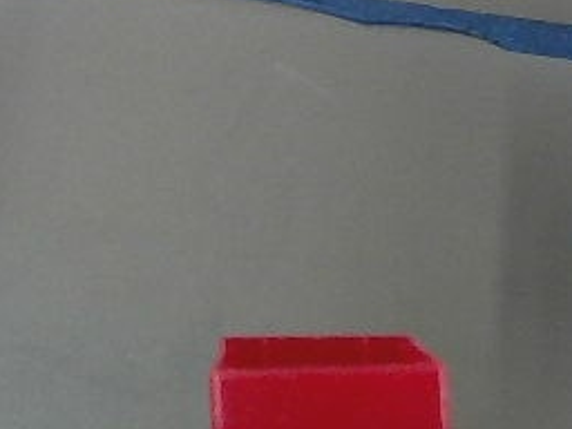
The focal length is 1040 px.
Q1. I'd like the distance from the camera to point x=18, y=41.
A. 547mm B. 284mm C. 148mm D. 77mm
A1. B.

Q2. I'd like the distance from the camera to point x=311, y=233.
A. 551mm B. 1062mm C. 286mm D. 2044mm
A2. C.

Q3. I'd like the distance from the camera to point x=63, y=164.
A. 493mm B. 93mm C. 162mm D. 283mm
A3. D.

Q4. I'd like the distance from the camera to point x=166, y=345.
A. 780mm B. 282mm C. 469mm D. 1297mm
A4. B.

